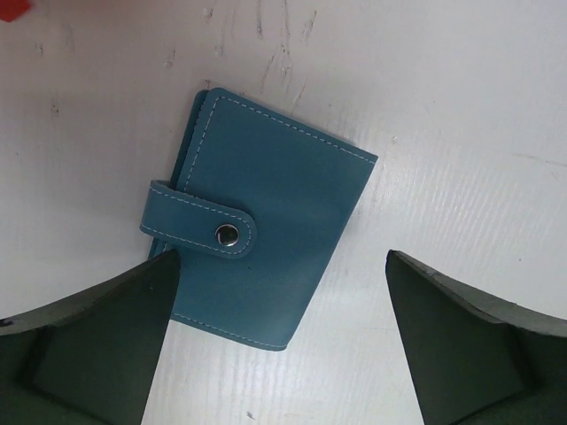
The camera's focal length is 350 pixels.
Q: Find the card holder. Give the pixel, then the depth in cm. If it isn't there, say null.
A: x=266, y=239, 15 cm
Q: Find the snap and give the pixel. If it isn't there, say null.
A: x=227, y=235
